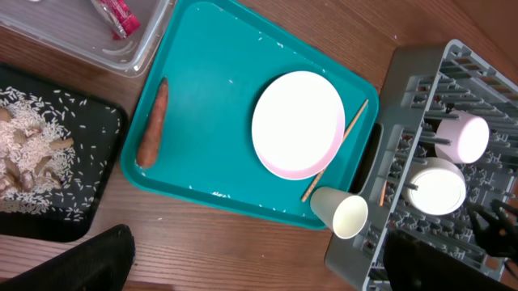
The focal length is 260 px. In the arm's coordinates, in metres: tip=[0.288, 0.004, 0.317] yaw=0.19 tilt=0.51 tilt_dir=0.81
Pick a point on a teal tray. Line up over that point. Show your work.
Teal tray: at (227, 52)
Where the gripper would land: (167, 134)
Error right in the picture ≈ 0.091 m
Error up in the picture ≈ 0.123 m
Picture right, in the arm's axes = (cos(yaw), sin(yaw)) = (cos(0.19), sin(0.19)) = (0.982, 0.189)
Picture up, in the arm's axes = (-sin(yaw), cos(yaw)) = (-0.189, 0.982)
Move = error right * picture right + error up * picture up = 0.091 * (0.982, 0.189) + 0.123 * (-0.189, 0.982) = (0.066, 0.138) m
Goal = tip + move = (0.288, 0.004) + (0.066, 0.138) = (0.354, 0.142) m
Distance to move = sqrt(0.066^2 + 0.138^2) = 0.153 m
Lined up before the move (within 0.02 m)? 0.153 >= 0.02, so no
